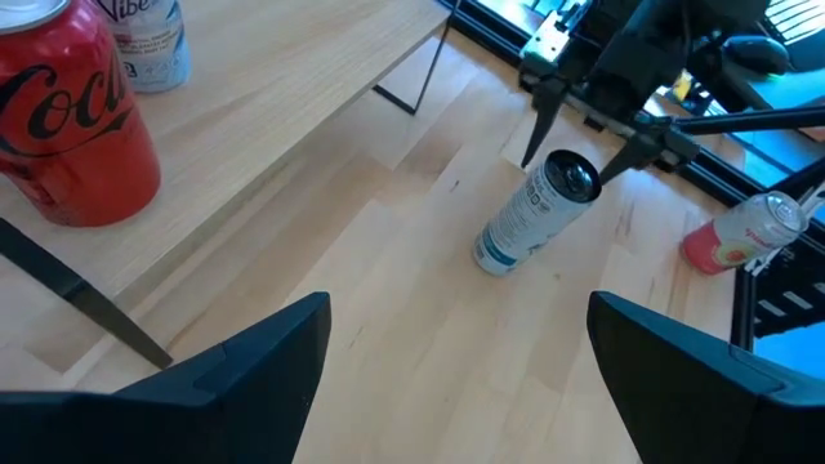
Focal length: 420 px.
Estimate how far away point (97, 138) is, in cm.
18.3
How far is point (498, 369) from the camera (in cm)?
41.9
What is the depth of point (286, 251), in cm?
41.3
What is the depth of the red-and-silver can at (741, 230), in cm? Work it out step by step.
Physical size ~ 6.3 cm
Endpoints: (731, 209), (755, 256)
Size in the image = sqrt((755 - 731)**2 + (256 - 209)**2) = 53 px
Distance = focal length * physical size / size in the image = 420 * 6.3 / 53 = 49.9 cm
